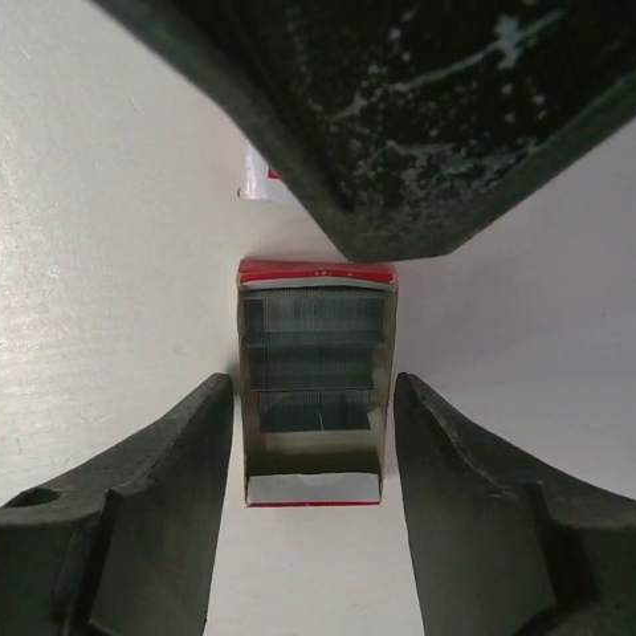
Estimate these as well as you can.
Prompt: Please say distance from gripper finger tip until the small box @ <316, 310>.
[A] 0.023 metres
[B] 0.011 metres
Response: A

